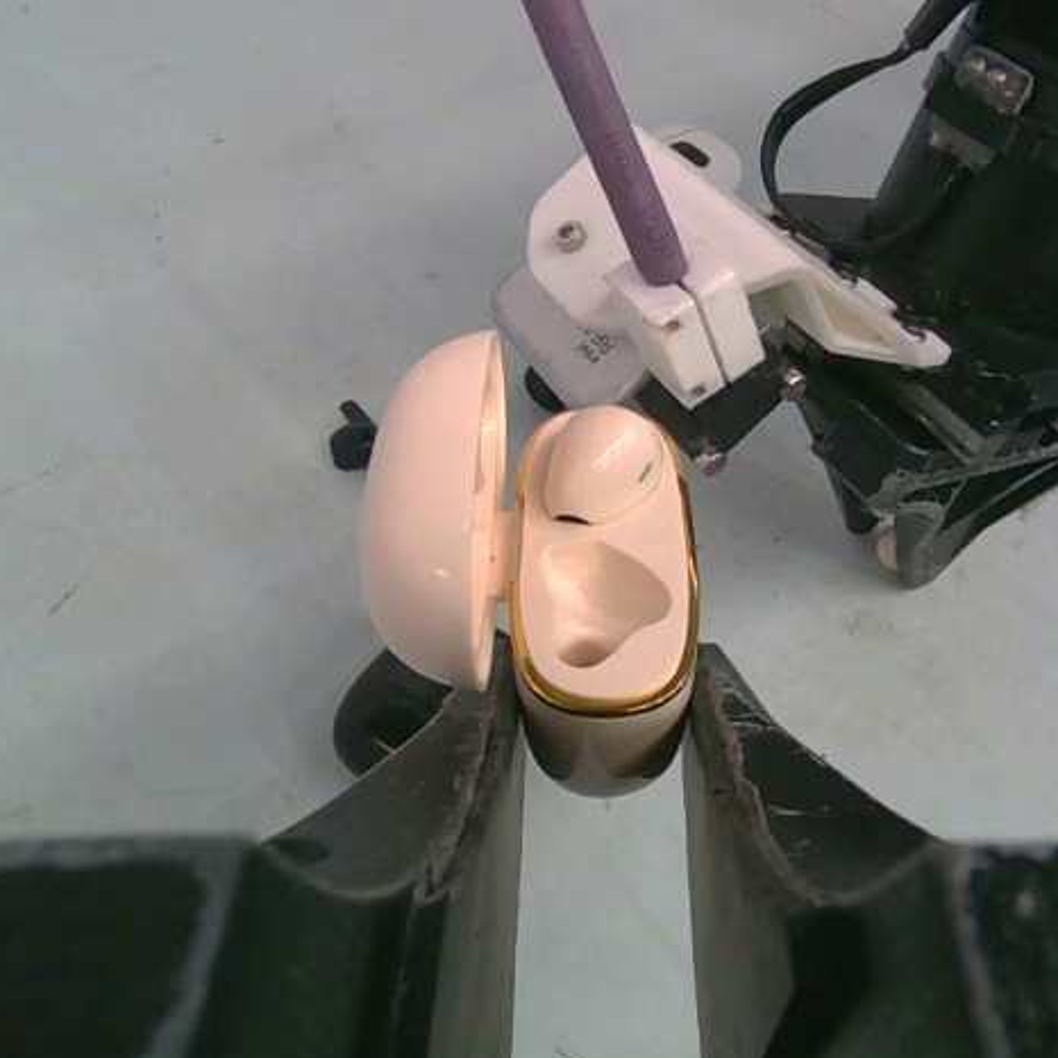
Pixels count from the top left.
A grasp on the white earbud requires a jaw opening of about 1.4 centimetres.
The depth of the beige charging case is 12.0 centimetres.
The Euclidean distance from the beige charging case located at (593, 580) to the white earbud located at (607, 452) measures 1.7 centimetres.
The image puts the lid at a depth of 10.9 centimetres.
